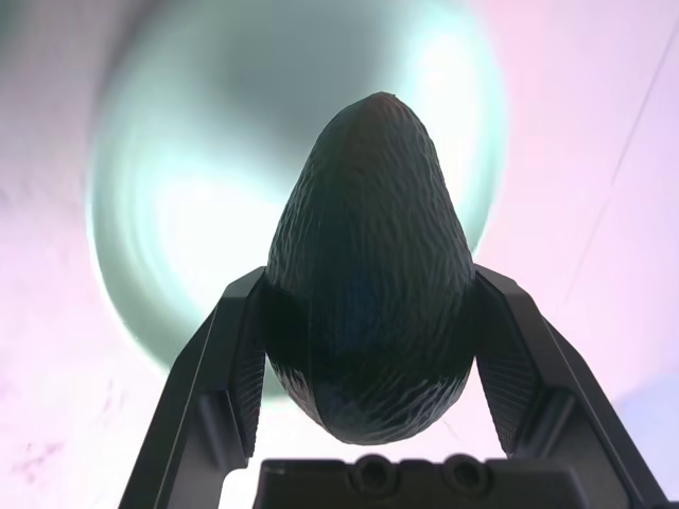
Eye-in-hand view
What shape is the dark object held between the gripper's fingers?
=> It is shaped like an egg or teardrop, narrower at the top and rounded at the bottom.
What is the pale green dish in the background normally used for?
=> Holding or serving food
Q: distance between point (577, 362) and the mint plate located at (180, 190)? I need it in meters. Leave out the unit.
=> 0.139
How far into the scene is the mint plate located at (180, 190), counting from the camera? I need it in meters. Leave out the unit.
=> 0.159
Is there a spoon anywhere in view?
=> No, there isn't.
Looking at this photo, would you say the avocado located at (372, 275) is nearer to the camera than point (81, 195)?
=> yep
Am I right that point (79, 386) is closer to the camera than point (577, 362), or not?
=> nope
